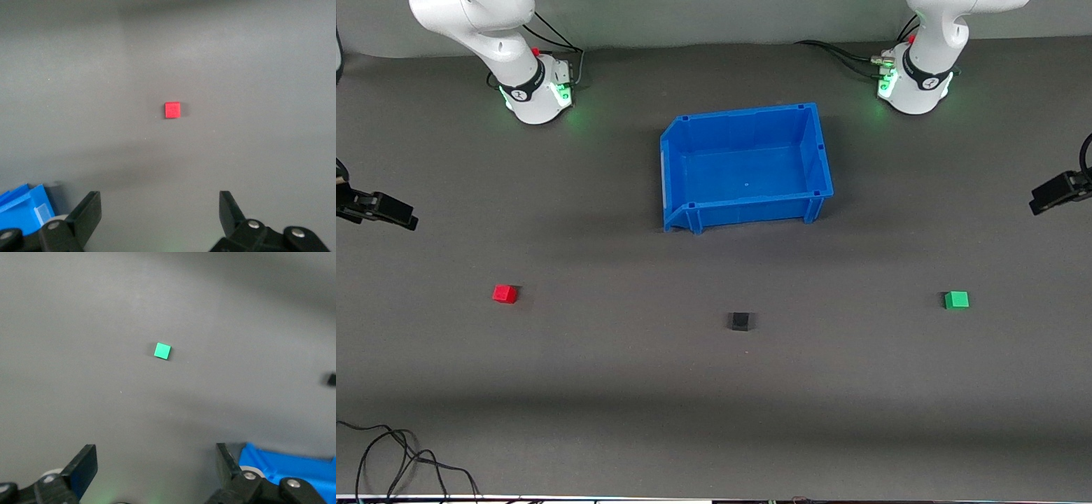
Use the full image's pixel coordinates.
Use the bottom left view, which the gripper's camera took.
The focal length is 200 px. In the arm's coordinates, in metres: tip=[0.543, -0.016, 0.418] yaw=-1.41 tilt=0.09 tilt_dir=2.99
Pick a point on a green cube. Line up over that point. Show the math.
Green cube: at (162, 350)
Going straight down, the gripper lands at: (170, 375)
Offset right in the image ≈ -0.019 m
Offset up in the image ≈ 0.071 m
Image right, in the arm's axes = (cos(yaw), sin(yaw)) = (cos(-1.41), sin(-1.41)) = (0.160, -0.987)
Image up, in the arm's axes = (-sin(yaw), cos(yaw)) = (0.987, 0.160)
Move = offset right × image right + offset up × image up = -0.019 × (0.160, -0.987) + 0.071 × (0.987, 0.160) = (0.067, 0.030) m
Goal = tip + move = (0.543, -0.016) + (0.067, 0.030) = (0.610, 0.014) m
Length of the move = √(0.067² + 0.030²) = 0.073 m
Lined up before the move (within 0.02 m)? 0.073 ≥ 0.02, so no
